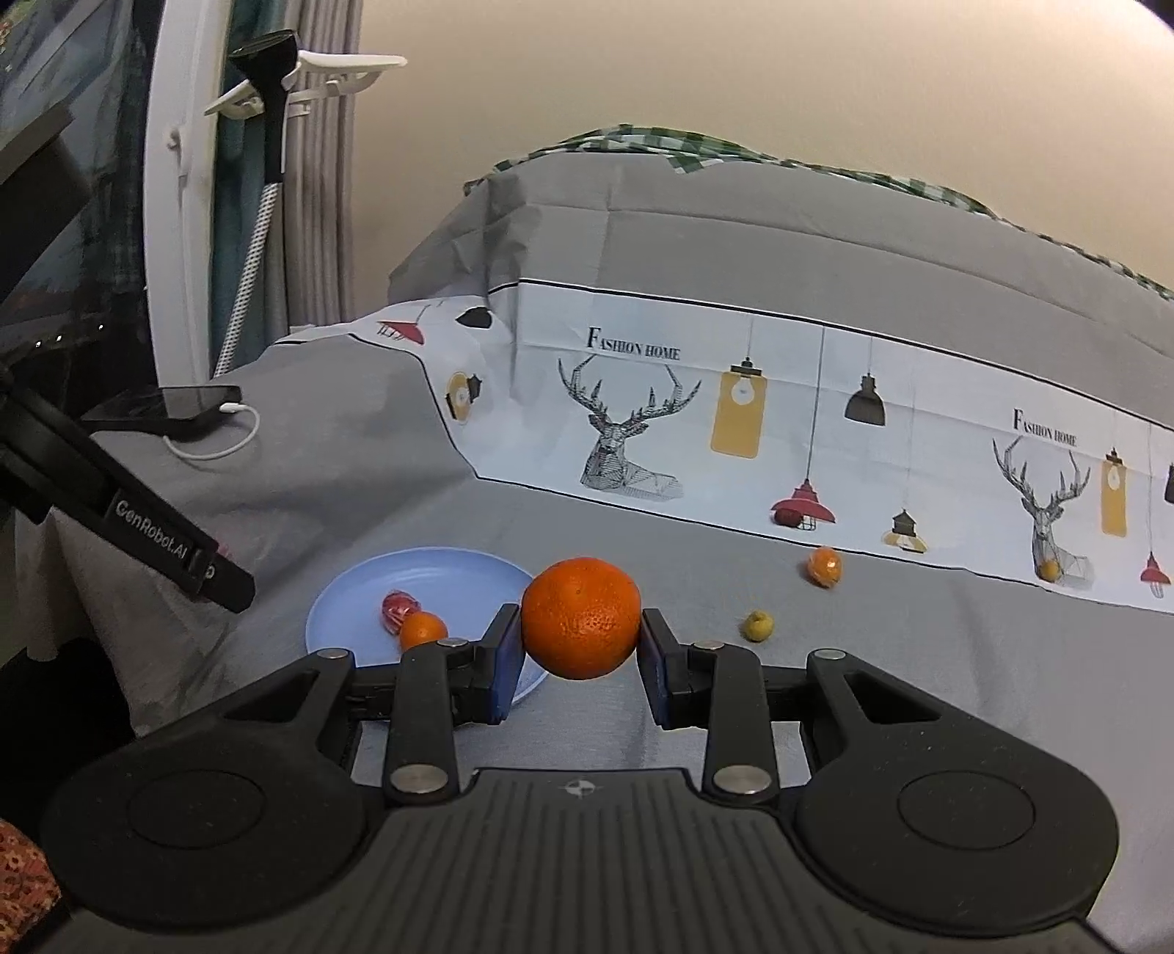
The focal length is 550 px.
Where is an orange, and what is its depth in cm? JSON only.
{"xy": [580, 607], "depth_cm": 13.1}
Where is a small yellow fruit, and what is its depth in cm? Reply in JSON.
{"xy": [756, 627], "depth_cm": 44.1}
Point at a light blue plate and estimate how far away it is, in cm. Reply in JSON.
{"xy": [454, 584], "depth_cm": 47.0}
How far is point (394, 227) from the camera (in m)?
1.02
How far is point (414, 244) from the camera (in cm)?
102.2
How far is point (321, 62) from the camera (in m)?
0.55
